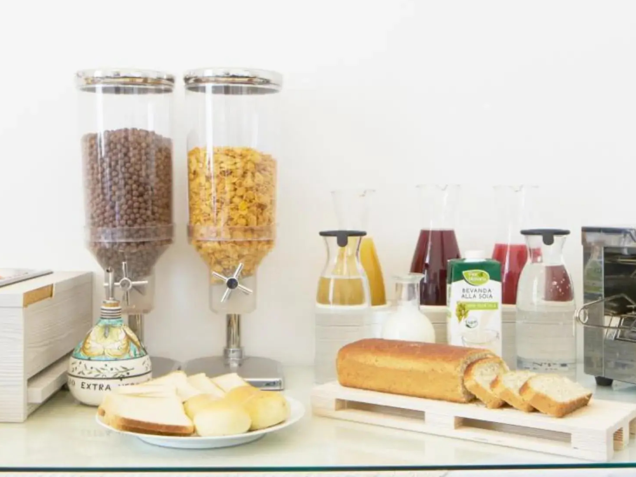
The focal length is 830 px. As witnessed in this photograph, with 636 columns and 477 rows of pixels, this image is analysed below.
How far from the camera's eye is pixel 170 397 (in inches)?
40.8

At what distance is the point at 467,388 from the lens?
3.42 ft

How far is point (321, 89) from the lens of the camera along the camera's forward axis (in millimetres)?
1469

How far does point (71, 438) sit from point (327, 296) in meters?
0.44

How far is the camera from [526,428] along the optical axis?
105 centimetres

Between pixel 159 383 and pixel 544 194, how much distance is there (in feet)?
2.55

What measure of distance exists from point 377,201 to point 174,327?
0.43 meters

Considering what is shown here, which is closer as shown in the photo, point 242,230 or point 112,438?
point 112,438

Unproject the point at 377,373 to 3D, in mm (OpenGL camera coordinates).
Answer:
(77, -177, -1098)

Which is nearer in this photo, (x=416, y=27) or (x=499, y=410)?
(x=499, y=410)

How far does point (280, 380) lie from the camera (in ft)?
4.15

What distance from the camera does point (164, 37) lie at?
4.79 ft

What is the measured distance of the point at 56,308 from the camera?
4.07ft

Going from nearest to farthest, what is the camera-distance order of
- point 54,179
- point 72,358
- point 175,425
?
point 175,425
point 72,358
point 54,179

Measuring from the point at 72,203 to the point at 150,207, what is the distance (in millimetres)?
263

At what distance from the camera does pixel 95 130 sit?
1291 mm

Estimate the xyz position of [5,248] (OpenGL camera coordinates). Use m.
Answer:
(-0.56, -0.02, -1.47)

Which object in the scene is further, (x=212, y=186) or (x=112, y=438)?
(x=212, y=186)

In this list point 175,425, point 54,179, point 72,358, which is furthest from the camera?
point 54,179

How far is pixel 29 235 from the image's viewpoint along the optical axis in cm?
147

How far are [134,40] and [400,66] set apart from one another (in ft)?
1.56

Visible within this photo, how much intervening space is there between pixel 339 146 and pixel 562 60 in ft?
1.38

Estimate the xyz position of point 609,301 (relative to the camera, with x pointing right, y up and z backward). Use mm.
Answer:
(425, -91, -1232)
